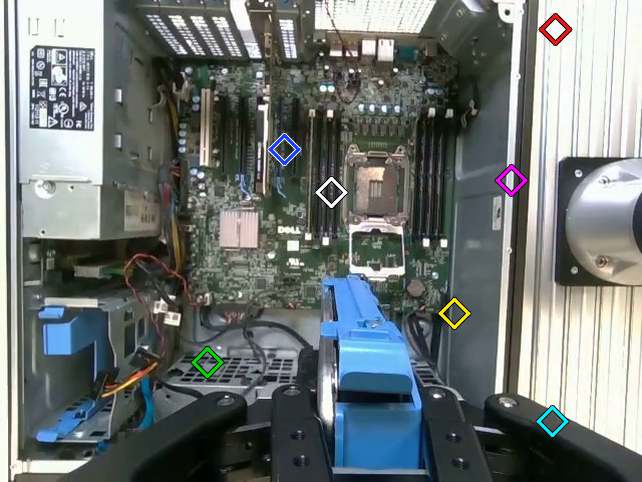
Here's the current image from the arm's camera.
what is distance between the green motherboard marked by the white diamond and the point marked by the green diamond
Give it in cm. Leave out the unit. 24.5
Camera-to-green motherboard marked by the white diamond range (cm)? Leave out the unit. 46.4
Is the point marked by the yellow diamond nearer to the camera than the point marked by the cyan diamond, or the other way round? point marked by the cyan diamond
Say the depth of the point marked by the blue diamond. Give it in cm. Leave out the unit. 46.1
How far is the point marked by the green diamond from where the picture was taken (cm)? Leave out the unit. 46.2
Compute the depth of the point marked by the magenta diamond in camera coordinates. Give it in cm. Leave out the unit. 32.4
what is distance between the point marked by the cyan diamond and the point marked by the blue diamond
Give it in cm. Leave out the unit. 40.6
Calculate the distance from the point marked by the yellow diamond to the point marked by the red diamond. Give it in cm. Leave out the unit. 36.8
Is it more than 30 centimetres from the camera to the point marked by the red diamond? yes
